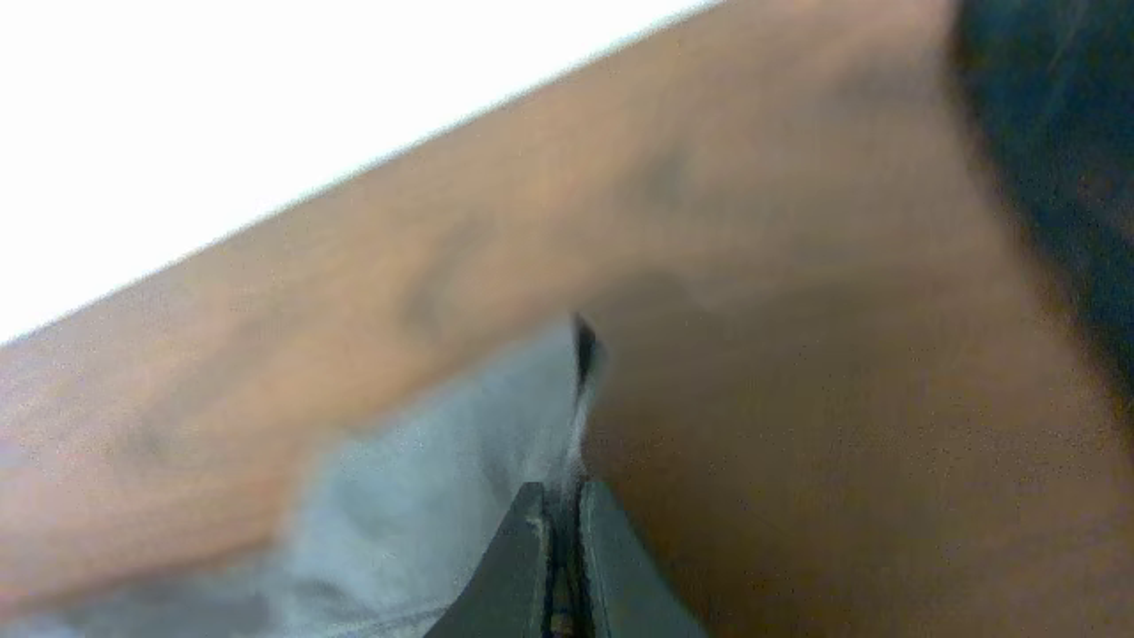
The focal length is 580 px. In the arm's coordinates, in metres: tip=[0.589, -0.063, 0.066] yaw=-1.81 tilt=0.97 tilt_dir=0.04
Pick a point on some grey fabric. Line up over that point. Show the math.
Grey fabric: pixel (408, 497)
Spot straight below the gripper: (659, 564)
Error right in the picture ≈ -0.081 m
Error up in the picture ≈ 0.021 m
Picture right, in the arm's axes = (cos(yaw), sin(yaw)) = (cos(-1.81), sin(-1.81)) = (-0.237, -0.972)
Picture up, in the arm's axes = (-sin(yaw), cos(yaw)) = (0.972, -0.237)
Move = error right · picture right + error up · picture up = -0.081 · (-0.237, -0.972) + 0.021 · (0.972, -0.237) = (0.040, 0.074) m
Goal = tip + move = (0.589, -0.063) + (0.040, 0.074) = (0.629, 0.011) m
Distance to move = √(0.040² + 0.074²) = 0.084 m
Lined up before moving (within 0.02 m)? 0.084 ≥ 0.02, so no
